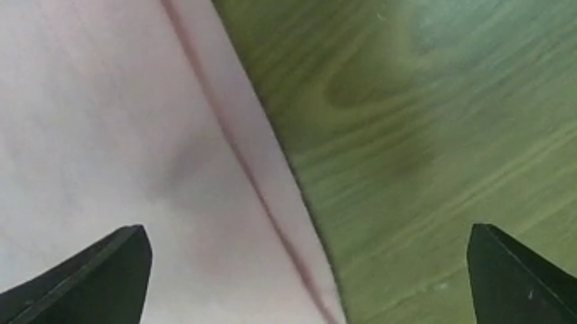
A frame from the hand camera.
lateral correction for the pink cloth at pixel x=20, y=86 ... Left.
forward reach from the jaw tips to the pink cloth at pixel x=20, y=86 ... 0.029 m.
